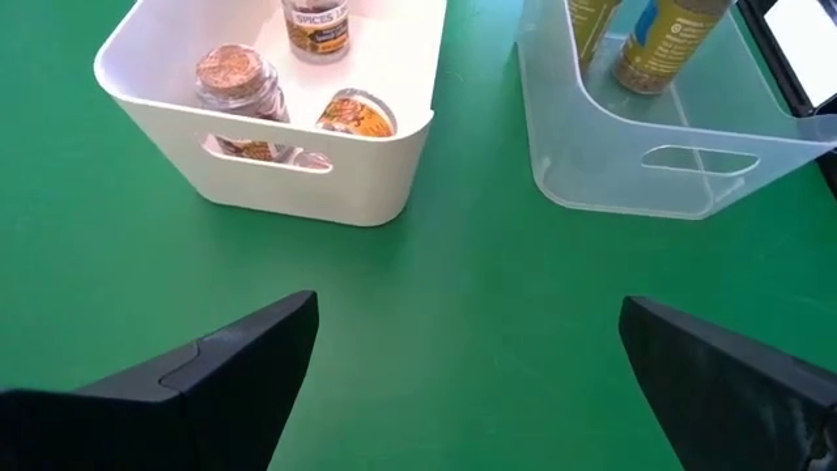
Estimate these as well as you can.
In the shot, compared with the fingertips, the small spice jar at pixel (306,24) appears higher.
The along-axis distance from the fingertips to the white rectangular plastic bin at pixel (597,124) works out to 10.7 cm.
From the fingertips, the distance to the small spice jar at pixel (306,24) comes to 23.5 cm.
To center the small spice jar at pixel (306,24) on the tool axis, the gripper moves 8.4 cm left and 9.3 cm up.
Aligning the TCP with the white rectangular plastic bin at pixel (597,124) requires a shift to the right.
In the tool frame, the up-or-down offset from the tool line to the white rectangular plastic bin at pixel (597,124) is 3.9 cm up.
